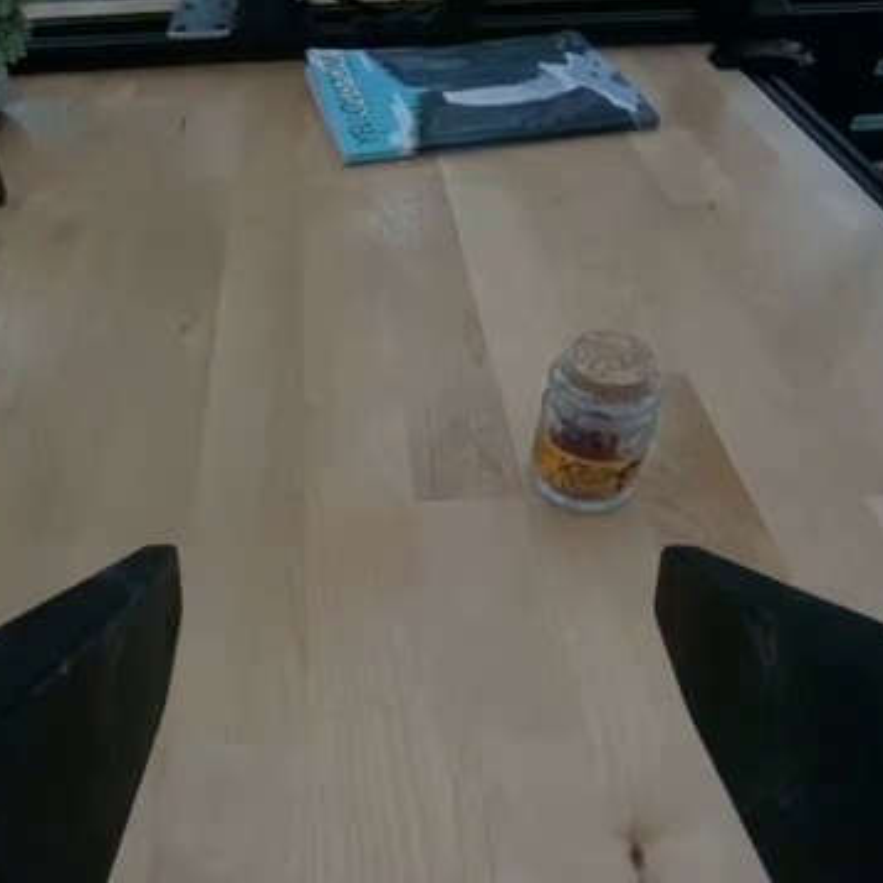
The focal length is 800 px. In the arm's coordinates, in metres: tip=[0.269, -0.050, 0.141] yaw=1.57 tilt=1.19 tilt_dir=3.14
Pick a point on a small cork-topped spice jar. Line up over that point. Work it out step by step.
Small cork-topped spice jar: at (604, 379)
Going straight down, the gripper lands: below the picture
Gap right in the picture ≈ 0.075 m
Gap up in the picture ≈ 0.145 m
Picture right, in the arm's axes = (cos(yaw), sin(yaw)) = (cos(1.57), sin(1.57)) = (0.001, 1.000)
Picture up, in the arm's axes = (-sin(yaw), cos(yaw)) = (-1.000, 0.001)
Move = gap right * picture right + gap up * picture up = 0.075 * (0.001, 1.000) + 0.145 * (-1.000, 0.001) = (-0.145, 0.075) m
Target = tip + move = (0.269, -0.050) + (-0.145, 0.075) = (0.124, 0.025) m
Length of the move = sqrt((-0.145)^2 + 0.075^2) = 0.163 m
Already lined up (within 0.02 m)? 0.163 >= 0.02, so no
